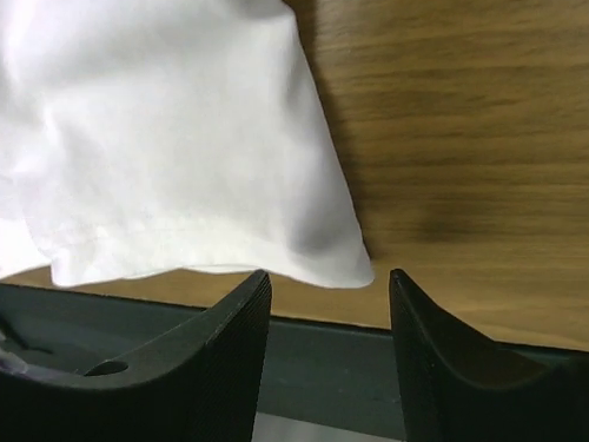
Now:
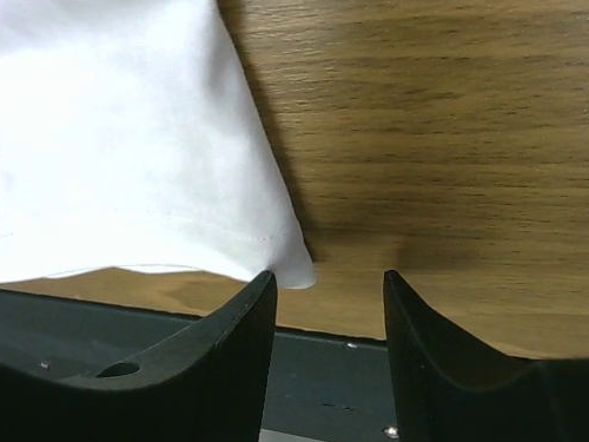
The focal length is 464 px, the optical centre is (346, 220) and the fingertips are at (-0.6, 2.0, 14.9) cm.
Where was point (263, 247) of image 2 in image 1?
[323, 247]
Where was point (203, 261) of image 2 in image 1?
[268, 261]
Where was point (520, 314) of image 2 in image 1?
[573, 306]
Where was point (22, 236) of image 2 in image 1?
[104, 241]
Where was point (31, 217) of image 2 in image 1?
[112, 224]
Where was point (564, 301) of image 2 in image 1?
out of view
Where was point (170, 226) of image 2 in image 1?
[238, 230]
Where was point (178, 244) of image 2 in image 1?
[243, 246]
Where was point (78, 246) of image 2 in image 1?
[154, 250]
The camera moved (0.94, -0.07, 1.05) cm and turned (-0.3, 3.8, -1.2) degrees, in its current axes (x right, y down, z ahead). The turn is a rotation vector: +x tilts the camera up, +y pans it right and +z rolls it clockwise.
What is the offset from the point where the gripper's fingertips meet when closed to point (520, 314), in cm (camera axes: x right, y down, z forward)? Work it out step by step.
Same point in image 1: (573, 306)
Lens distortion: small, but the point shifts too little to triangulate reliably
Depth ≈ 15.4 cm
Right of the camera = (x − centre x) × depth ÷ focal length = (520 − 346) × 15.4 ÷ 464 = 5.8 cm
Down from the camera = (y − centre y) × depth ÷ focal length = (314 − 220) × 15.4 ÷ 464 = 3.1 cm
Offset = (right, down, depth) − fingertips = (5.8, 3.1, 15.4) − (-0.6, 2.0, 14.9) = (6.4, 1.1, 0.5) cm
Would the fingertips close on that exact spot? no
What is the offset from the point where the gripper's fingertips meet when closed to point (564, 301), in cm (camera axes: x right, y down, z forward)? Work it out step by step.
Same point in image 1: out of view, so can't triangulate
Depth ≈ 14.4 cm
Right of the camera = (x − centre x) × depth ÷ focal length = (564 − 346) × 14.4 ÷ 464 = 6.8 cm
Down from the camera = (y − centre y) × depth ÷ focal length = (301 − 220) × 14.4 ÷ 464 = 2.5 cm
Offset = (right, down, depth) − fingertips = (6.8, 2.5, 14.4) − (-0.6, 2.0, 14.9) = (7.4, 0.5, -0.5) cm
Would the fingertips close on that exact spot? no
